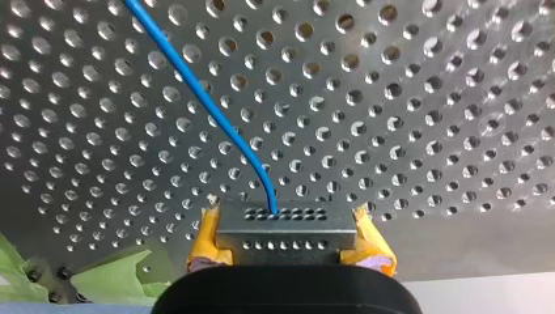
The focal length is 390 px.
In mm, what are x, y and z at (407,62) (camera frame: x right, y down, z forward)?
(65, -54, 201)

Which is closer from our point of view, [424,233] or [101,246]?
[424,233]

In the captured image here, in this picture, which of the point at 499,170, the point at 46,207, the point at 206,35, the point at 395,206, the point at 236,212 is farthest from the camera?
the point at 46,207

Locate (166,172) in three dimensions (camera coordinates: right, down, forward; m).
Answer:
(-0.074, 0.003, 0.258)

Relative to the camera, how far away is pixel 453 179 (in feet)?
0.787

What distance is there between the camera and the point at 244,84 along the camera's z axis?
0.218 metres

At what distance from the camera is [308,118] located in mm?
225

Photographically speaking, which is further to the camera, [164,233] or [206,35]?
[164,233]

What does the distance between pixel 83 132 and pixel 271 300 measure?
210mm

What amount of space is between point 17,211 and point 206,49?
201 millimetres

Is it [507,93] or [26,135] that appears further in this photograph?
[26,135]

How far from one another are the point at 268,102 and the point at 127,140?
0.094 metres

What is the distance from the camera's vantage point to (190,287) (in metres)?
0.082

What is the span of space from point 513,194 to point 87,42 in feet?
0.858

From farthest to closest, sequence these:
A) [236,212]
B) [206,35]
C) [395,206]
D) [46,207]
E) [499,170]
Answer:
[46,207] > [395,206] > [499,170] > [206,35] > [236,212]

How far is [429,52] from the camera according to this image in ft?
0.648

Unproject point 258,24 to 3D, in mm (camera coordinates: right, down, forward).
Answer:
(-10, -72, 197)

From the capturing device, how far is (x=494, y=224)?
0.844ft

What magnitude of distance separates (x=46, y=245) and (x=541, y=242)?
0.362 meters

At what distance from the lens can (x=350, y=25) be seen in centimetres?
19.4

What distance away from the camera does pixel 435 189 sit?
24.6cm

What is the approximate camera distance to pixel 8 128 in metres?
0.249
